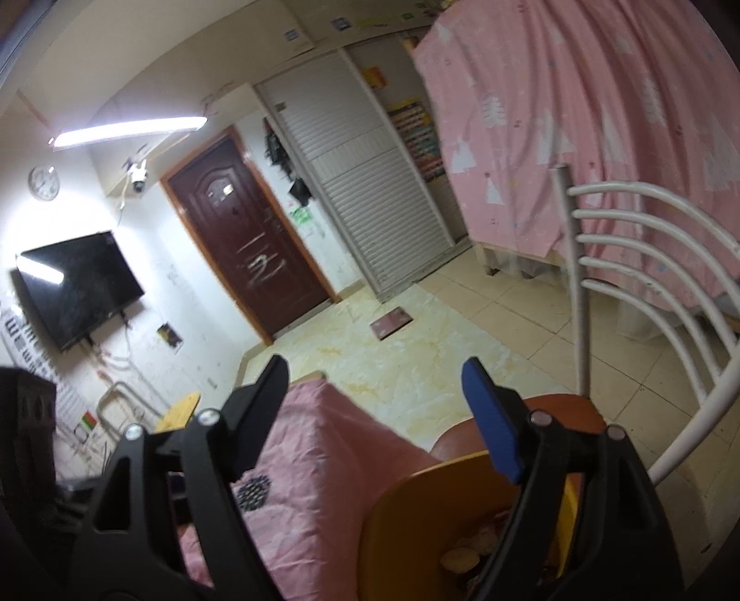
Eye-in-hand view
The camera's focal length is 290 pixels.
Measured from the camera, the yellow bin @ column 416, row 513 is 0.28 m away.
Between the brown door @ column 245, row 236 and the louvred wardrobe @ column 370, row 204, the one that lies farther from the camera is the brown door.
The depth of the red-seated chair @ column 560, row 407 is 0.44 m.
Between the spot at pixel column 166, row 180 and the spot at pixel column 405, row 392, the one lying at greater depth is the spot at pixel column 166, row 180.
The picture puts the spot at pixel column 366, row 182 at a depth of 2.01 m.
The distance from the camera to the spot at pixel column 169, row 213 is 2.17 m.
